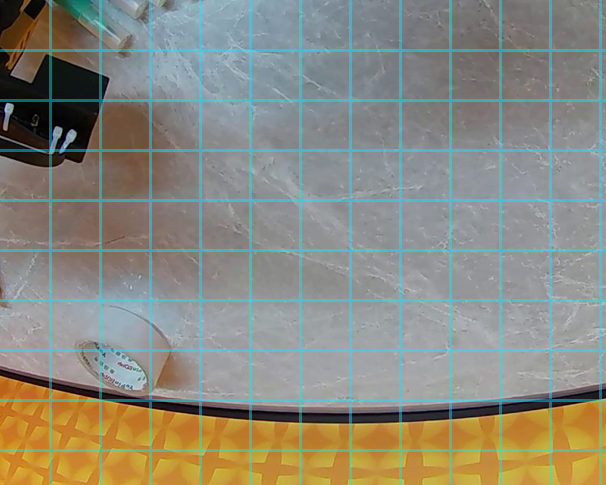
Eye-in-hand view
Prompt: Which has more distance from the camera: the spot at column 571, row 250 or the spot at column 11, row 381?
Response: the spot at column 11, row 381

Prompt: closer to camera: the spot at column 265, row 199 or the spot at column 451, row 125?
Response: the spot at column 451, row 125

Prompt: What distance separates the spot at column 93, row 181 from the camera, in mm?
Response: 368 mm

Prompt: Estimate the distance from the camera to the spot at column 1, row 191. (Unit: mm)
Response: 402 mm

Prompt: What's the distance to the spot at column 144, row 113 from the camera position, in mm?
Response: 321 mm

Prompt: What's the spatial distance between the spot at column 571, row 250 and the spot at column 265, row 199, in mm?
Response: 225 mm

